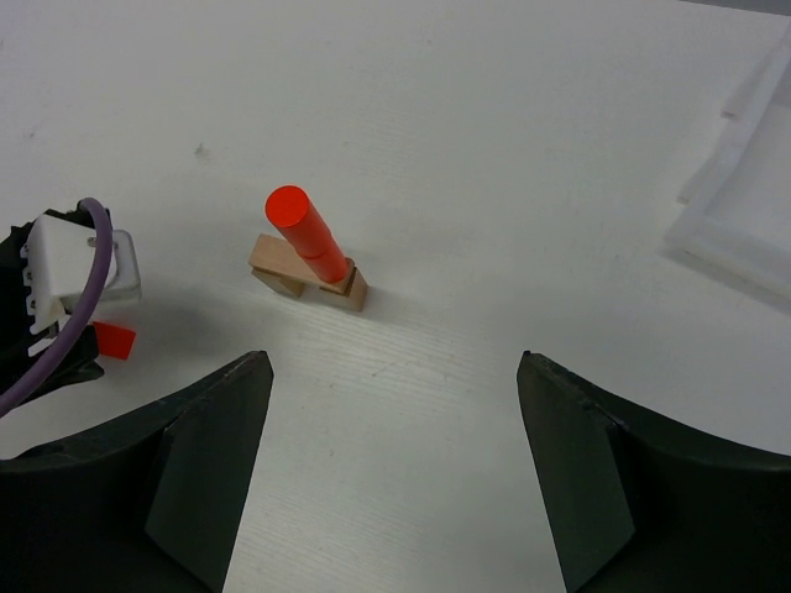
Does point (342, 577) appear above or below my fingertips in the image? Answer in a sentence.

In the image, point (342, 577) is below the fingertips.

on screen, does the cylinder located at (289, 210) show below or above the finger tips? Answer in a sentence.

In the image, the cylinder located at (289, 210) is above the finger tips.

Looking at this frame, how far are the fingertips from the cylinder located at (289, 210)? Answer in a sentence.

I estimate 135mm.

